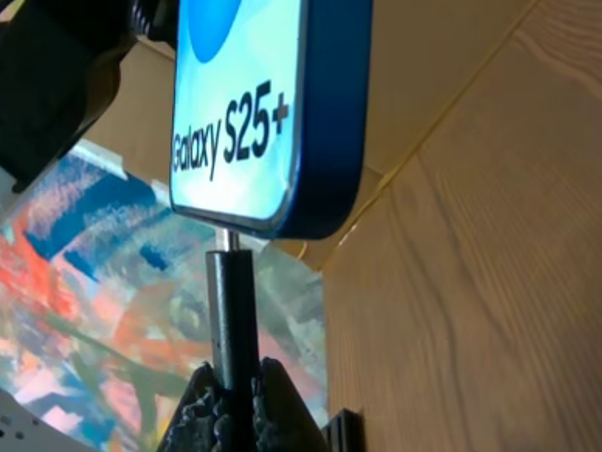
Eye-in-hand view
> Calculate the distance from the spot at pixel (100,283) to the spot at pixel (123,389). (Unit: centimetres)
Approximately 31 centimetres.
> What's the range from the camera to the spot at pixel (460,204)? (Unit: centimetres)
About 62 centimetres from the camera.
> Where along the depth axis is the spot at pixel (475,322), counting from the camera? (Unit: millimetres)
494 millimetres or so.
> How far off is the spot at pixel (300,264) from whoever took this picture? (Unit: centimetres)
The camera is 95 centimetres from the spot at pixel (300,264).
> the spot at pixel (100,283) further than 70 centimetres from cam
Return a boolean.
true
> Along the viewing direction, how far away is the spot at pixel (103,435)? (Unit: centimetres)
Roughly 122 centimetres from the viewpoint.
